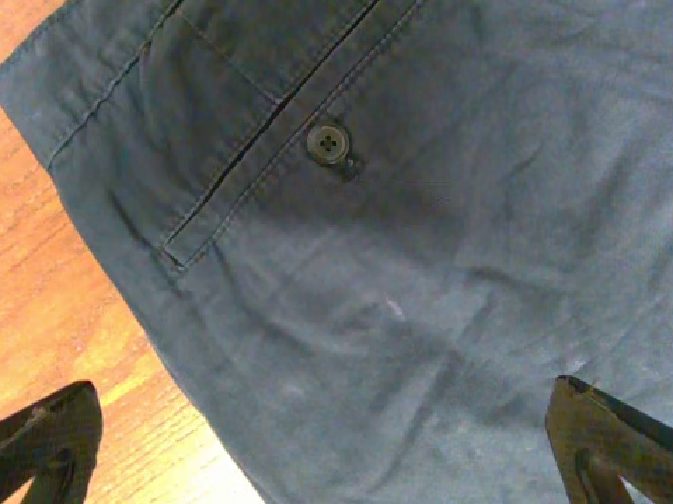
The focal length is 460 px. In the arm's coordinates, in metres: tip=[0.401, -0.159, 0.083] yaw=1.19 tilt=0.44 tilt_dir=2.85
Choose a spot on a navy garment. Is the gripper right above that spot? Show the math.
Navy garment: at (372, 300)
Spot straight below the gripper: (328, 347)
Gap right in the picture ≈ 0.016 m
Gap up in the picture ≈ 0.018 m
Picture right, in the arm's axes = (cos(yaw), sin(yaw)) = (cos(1.19), sin(1.19)) = (0.372, 0.928)
Picture up, in the arm's axes = (-sin(yaw), cos(yaw)) = (-0.928, 0.372)
Move = gap right × picture right + gap up × picture up = 0.016 × (0.372, 0.928) + 0.018 × (-0.928, 0.372) = (-0.011, 0.022) m
Goal = tip + move = (0.401, -0.159) + (-0.011, 0.022) = (0.390, -0.137) m
Distance to move = √((-0.011)² + 0.022²) = 0.025 m
Lined up (within 0.02 m)? 0.025 ≥ 0.02, so no
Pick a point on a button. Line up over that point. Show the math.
Button: at (328, 137)
Spot straight below the gripper: (328, 347)
Gap right in the picture ≈ 0.001 m
Gap up in the picture ≈ 0.077 m
Picture right, in the arm's axes = (cos(yaw), sin(yaw)) = (cos(1.19), sin(1.19)) = (0.372, 0.928)
Picture up, in the arm's axes = (-sin(yaw), cos(yaw)) = (-0.928, 0.372)
Move = gap right × picture right + gap up × picture up = 0.001 × (0.372, 0.928) + 0.077 × (-0.928, 0.372) = (-0.071, 0.030) m
Goal = tip + move = (0.401, -0.159) + (-0.071, 0.030) = (0.330, -0.129) m
Distance to move = √((-0.071)² + 0.030²) = 0.077 m
Lined up before the move (within 0.02 m)? 0.077 ≥ 0.02, so no
